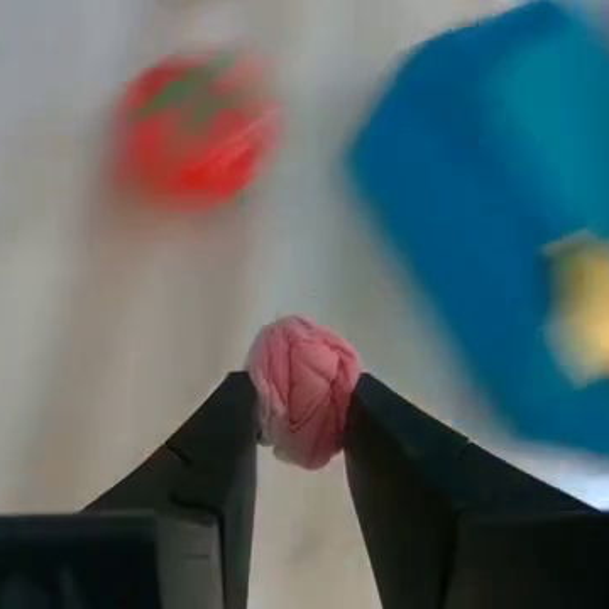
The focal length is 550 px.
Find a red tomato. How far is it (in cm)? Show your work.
Pixel: (197, 119)
Endpoints: (119, 130), (274, 130)
Size in pixels = 274 - 119 = 155 px
Physical size ~ 5.7 cm
Depth = focal length * physical size / size in pixels = 550 * 5.7 / 155 = 20.2 cm
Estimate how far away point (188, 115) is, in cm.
18.7
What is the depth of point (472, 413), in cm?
25.3
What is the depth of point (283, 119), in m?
0.257
